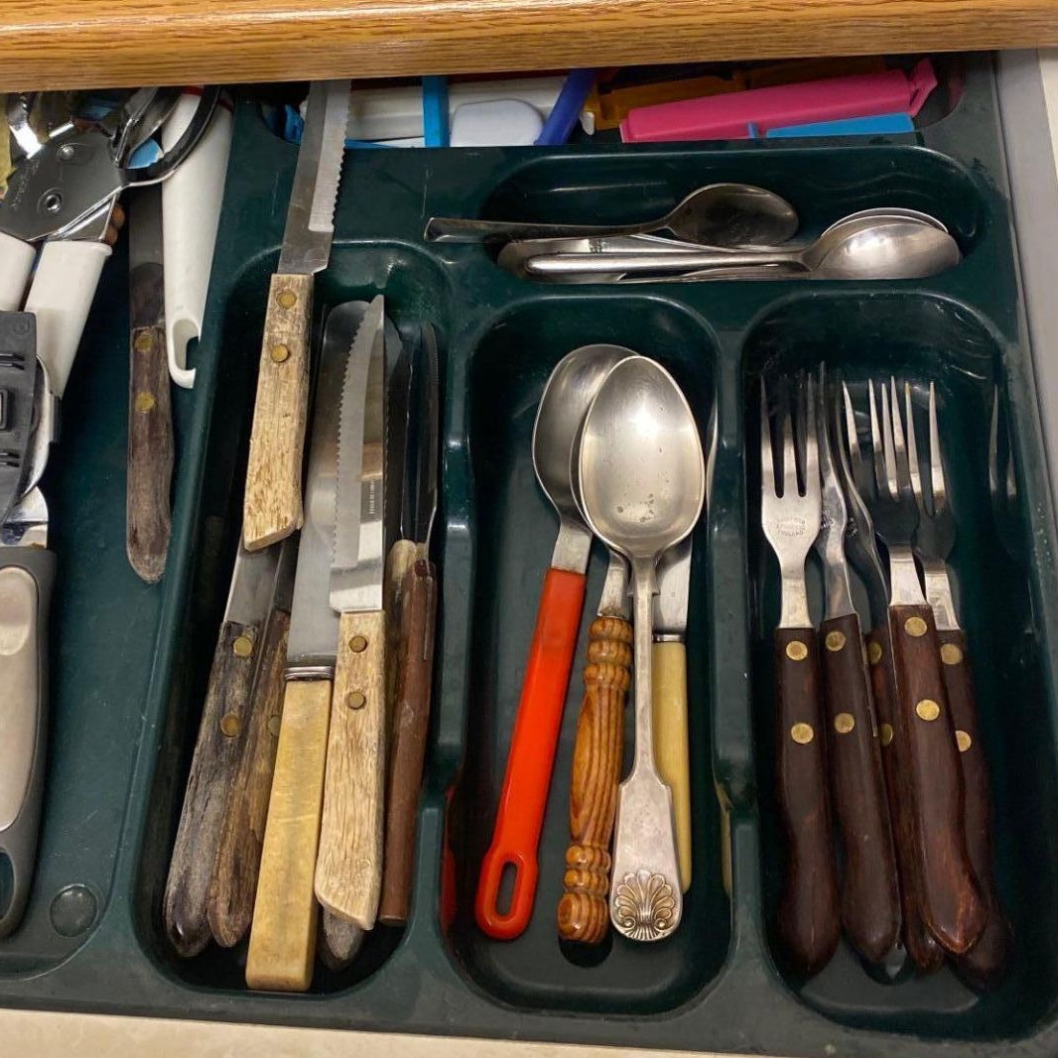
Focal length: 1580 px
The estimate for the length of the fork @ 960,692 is 21cm.
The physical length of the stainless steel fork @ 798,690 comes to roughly 20cm.
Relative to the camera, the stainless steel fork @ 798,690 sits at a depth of 55cm.
